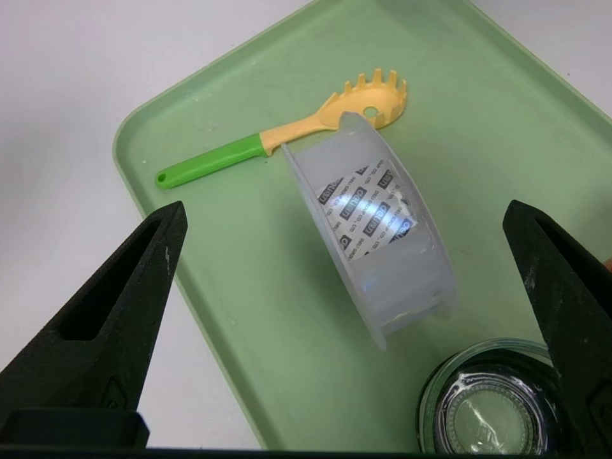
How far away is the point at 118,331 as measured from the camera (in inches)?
3.06

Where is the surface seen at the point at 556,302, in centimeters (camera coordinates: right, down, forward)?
(5.5, 1.6, 9.0)

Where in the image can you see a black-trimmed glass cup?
(493, 410)

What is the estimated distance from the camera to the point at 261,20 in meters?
0.329

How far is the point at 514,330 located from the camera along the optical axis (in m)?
0.221

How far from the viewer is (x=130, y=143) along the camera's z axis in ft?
0.985

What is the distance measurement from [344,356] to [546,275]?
151 mm

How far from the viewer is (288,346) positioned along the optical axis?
0.772 ft

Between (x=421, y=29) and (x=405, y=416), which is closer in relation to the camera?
(x=405, y=416)

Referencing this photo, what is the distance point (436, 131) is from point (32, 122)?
306 millimetres

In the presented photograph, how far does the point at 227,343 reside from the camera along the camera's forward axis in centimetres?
24.1

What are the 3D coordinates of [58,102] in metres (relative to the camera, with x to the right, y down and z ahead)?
(-0.197, -0.101, 0.329)

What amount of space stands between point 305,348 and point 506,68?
0.227 m

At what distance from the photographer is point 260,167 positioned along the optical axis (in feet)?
0.913

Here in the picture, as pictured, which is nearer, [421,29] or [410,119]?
[410,119]

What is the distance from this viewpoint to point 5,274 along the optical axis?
281 mm

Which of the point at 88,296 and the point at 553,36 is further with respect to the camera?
the point at 553,36

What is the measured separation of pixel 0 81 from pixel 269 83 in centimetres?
23.6
